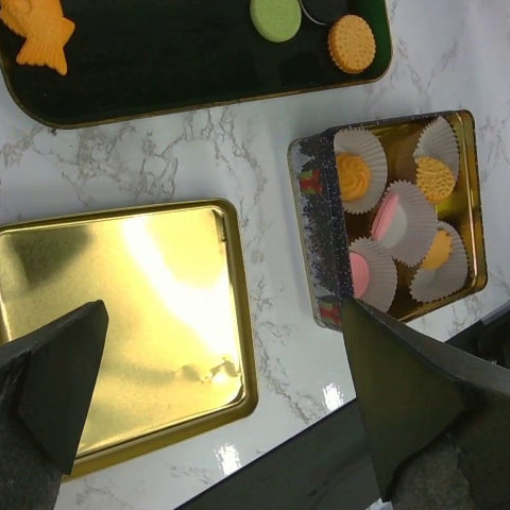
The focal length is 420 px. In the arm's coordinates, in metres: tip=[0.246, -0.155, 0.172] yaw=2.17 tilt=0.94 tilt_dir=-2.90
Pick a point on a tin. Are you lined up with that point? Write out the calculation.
Tin: pixel (315, 242)
Spot straight below the gripper: (126, 279)
Offset right in the image ≈ 0.151 m
Offset up in the image ≈ 0.026 m
Image right, in the arm's axes = (cos(yaw), sin(yaw)) = (cos(2.17), sin(2.17)) = (-0.564, 0.826)
Image up, in the arm's axes = (-sin(yaw), cos(yaw)) = (-0.826, -0.564)
Move = offset right × image right + offset up × image up = 0.151 × (-0.564, 0.826) + 0.026 × (-0.826, -0.564) = (-0.107, 0.110) m
Target = tip + move = (0.246, -0.155) + (-0.107, 0.110) = (0.139, -0.045) m
Length of the move = √((-0.107)² + 0.110²) = 0.153 m
Lined up (within 0.02 m)? 0.153 ≥ 0.02, so no
